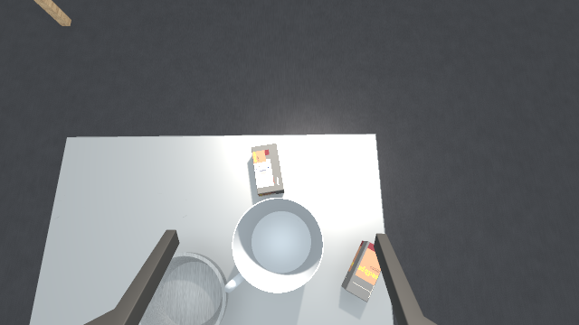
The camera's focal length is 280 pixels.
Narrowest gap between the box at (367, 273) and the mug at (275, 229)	0.06m
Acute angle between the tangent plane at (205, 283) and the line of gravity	90 degrees
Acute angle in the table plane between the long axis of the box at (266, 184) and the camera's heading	9 degrees
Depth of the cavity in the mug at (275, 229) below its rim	0.12m
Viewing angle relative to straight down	15 degrees
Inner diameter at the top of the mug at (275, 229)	0.10m
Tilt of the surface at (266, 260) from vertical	89 degrees
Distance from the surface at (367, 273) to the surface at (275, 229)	0.14m
